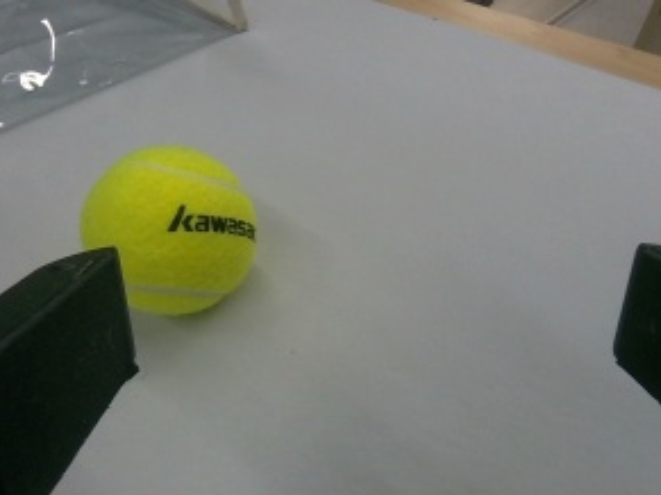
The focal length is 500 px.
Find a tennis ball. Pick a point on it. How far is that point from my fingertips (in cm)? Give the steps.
Where the fingertips would meet: at (376, 300), depth ≈ 11.2 cm
Tennis ball: at (169, 210), depth ≈ 17.0 cm
Ahead = object depth - fingertip depth = 17.0 - 11.2 = 5.8 cm
Right of the fingertips ≈ -6.7 cm
Down from the fingertips ≈ -2.8 cm
Straight-line distance = sqrt(ahead^2 + right^2 + down^2) = sqrt(5.8^2 + (-6.7)^2 + (-2.8)^2) = 9.3 cm
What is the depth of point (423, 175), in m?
0.274
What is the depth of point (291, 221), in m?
0.251
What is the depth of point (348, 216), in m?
0.252
